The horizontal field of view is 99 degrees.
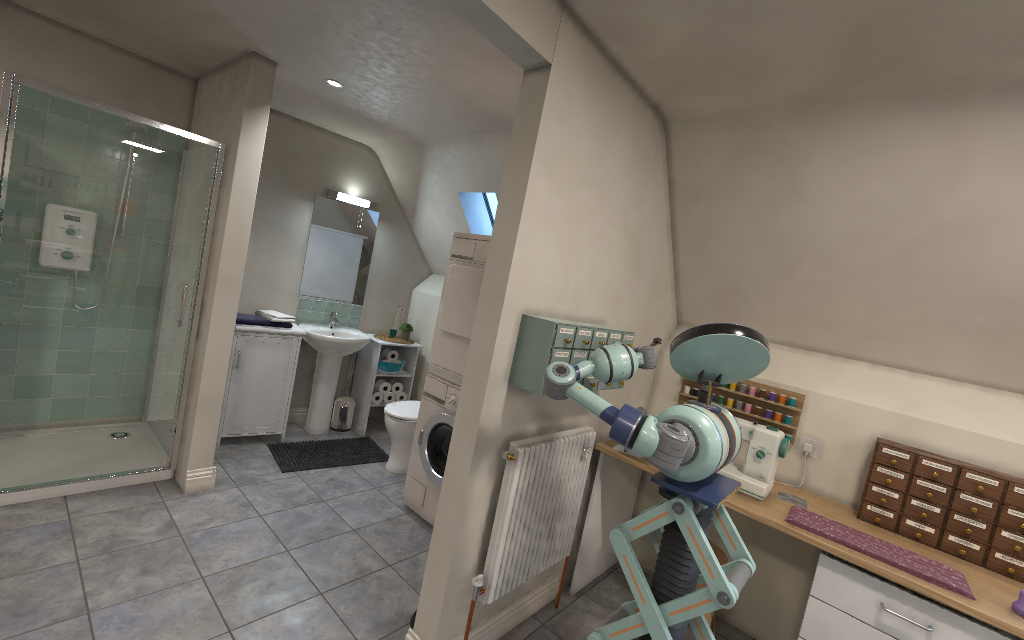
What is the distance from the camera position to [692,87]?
176.6 centimetres

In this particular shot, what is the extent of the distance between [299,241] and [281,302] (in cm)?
50.1

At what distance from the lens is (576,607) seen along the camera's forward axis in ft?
7.062

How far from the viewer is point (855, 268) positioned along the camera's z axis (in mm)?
1936

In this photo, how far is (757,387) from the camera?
226.4 centimetres

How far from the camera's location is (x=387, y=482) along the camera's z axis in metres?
3.004

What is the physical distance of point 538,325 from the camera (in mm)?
1530

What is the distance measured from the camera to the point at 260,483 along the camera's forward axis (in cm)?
267.4

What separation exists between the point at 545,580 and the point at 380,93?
2713 millimetres

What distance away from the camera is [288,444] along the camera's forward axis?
322.9cm

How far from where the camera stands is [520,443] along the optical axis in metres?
1.614

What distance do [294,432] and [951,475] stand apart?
3.872 metres

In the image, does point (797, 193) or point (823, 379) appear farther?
point (823, 379)

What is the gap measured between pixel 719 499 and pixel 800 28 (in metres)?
1.399

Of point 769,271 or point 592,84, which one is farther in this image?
point 769,271

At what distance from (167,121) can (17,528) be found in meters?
2.364

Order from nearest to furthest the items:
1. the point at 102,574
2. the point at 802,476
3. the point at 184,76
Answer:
the point at 102,574, the point at 802,476, the point at 184,76

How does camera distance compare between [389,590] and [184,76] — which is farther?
[184,76]

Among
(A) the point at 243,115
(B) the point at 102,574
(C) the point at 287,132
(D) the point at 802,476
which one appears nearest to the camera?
(B) the point at 102,574

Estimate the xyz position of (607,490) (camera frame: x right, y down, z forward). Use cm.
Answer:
(49.8, 89.0, 230.1)

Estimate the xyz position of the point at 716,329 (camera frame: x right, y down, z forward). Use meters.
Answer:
(0.562, 0.026, 1.212)

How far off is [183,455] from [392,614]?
154.9cm

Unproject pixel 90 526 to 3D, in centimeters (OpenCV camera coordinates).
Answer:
(-194.2, 95.1, 203.1)
